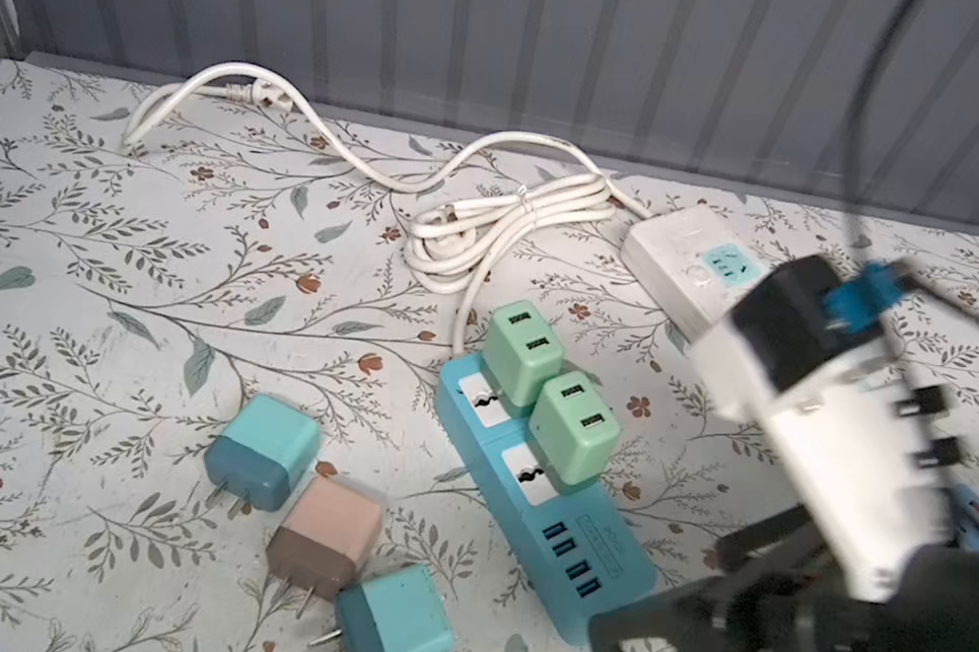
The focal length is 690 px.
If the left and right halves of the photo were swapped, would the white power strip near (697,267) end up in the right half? No.
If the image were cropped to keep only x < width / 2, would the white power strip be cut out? Yes.
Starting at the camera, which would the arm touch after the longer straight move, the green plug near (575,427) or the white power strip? The white power strip.
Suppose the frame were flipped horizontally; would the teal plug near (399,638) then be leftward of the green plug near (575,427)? No.
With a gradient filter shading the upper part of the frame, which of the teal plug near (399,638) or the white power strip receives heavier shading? The white power strip.
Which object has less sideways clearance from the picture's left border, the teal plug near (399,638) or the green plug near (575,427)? The teal plug.
